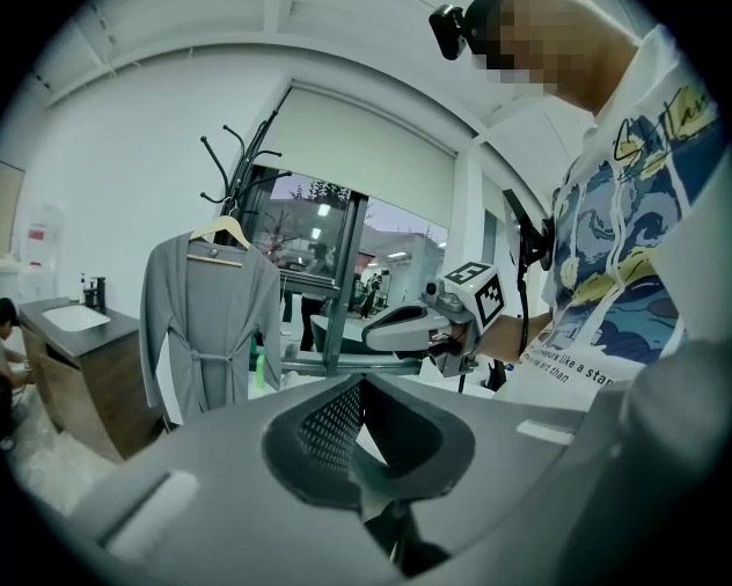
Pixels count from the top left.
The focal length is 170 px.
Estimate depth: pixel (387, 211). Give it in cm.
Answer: Approximately 129.6 cm.
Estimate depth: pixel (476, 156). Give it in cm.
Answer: Approximately 120.7 cm.
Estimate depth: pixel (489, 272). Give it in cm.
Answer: Approximately 19.2 cm.
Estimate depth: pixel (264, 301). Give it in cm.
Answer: Approximately 57.8 cm.
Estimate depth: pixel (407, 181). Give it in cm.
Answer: Approximately 113.3 cm.
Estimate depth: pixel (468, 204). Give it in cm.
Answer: Approximately 118.4 cm.
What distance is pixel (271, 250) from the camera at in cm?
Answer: 103.4 cm, roughly.
